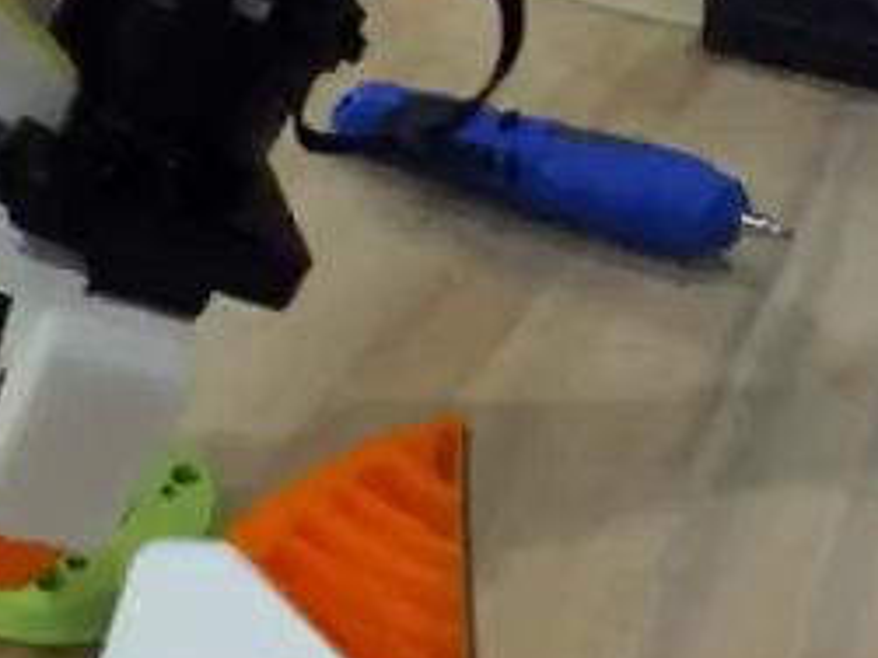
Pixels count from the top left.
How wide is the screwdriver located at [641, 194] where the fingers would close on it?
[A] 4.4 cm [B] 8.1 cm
A
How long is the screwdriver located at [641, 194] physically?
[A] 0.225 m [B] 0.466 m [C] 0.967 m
A
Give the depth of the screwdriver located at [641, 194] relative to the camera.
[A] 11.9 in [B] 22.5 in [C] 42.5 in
B
